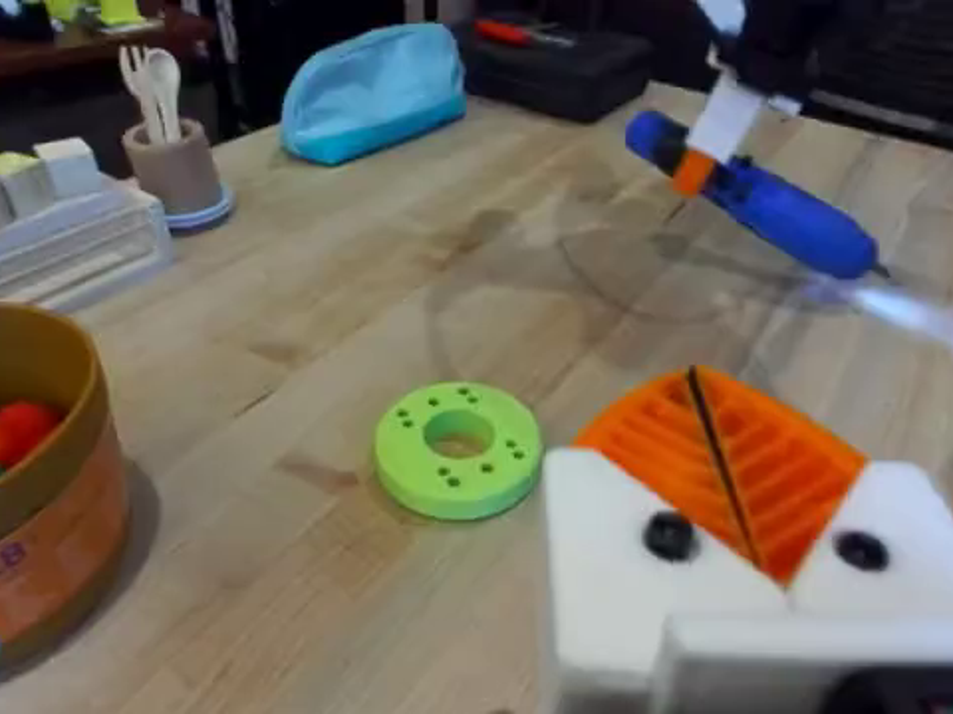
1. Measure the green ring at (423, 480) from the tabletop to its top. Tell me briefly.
It stands 19 mm high.
